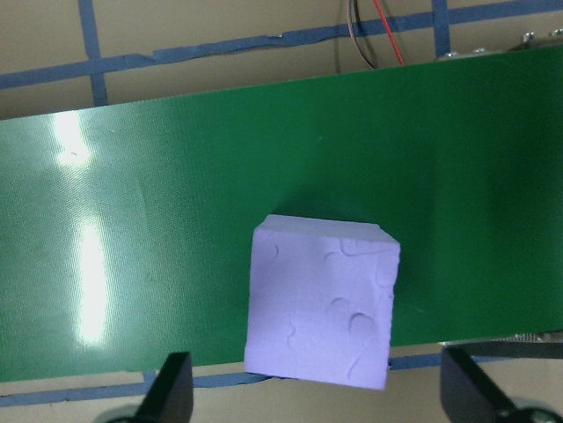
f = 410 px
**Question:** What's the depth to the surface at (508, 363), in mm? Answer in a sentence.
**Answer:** Relative to the camera, the surface at (508, 363) sits at a depth of 303 millimeters.

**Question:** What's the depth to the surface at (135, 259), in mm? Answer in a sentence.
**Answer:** Looking through the camera, the surface at (135, 259) is about 222 millimeters away.

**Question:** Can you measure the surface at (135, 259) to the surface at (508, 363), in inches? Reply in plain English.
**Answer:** Straight-line distance, the surface at (135, 259) to the surface at (508, 363): 11 inches.

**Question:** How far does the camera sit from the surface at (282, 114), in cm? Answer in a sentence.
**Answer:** From the lens, the surface at (282, 114) is about 21 centimeters away.

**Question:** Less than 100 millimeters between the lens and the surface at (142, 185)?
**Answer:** no

